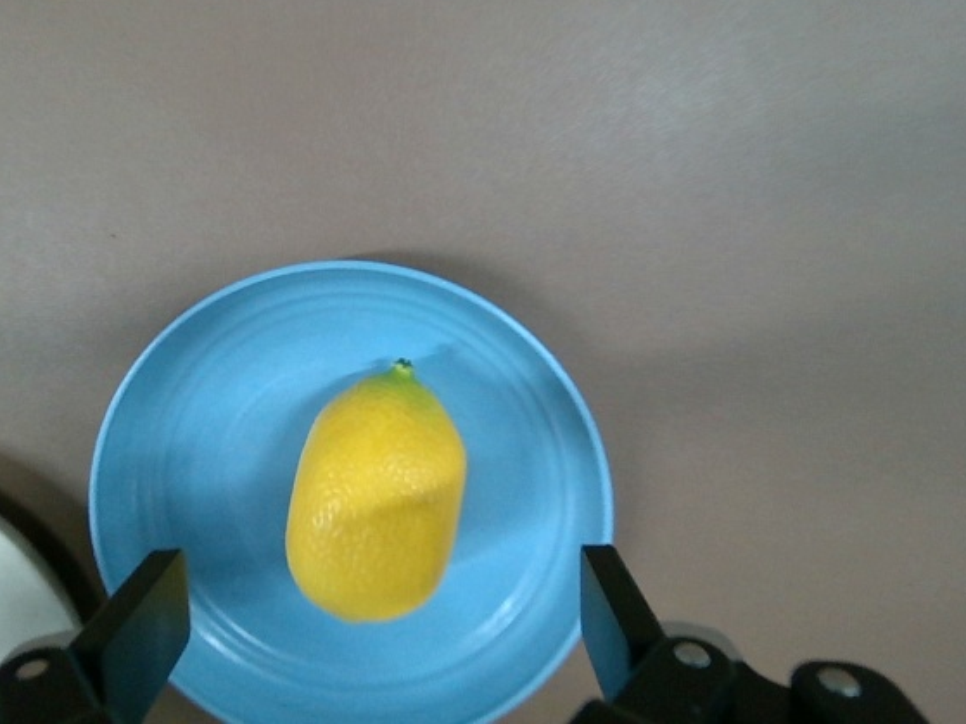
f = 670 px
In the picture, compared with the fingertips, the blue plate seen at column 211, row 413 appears higher.
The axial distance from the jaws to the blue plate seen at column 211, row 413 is 9.9 cm.
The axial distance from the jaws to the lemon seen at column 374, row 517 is 4.6 cm.
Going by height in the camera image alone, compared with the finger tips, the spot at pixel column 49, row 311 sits higher.
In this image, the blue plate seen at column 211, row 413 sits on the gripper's left.
